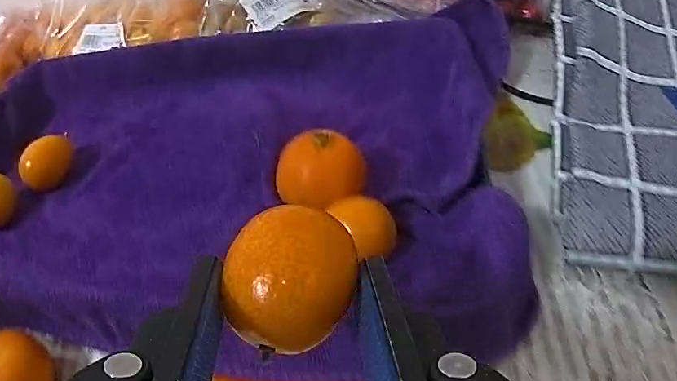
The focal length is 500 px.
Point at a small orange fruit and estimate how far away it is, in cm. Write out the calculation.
Position in the image: (290, 263)
Edge pixels: (271, 349), (306, 207)
Size in the image = √((306 − 271)² + (349 − 207)²) = 146 px
Actual size ≈ 3.4 cm
Depth = focal length × actual size ÷ size in the image = 500 × 3.4 ÷ 146 = 11.6 cm
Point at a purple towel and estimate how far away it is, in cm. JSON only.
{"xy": [178, 130], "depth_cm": 31.8}
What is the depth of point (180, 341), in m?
0.09
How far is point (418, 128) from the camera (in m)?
0.27
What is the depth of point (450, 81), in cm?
26.8
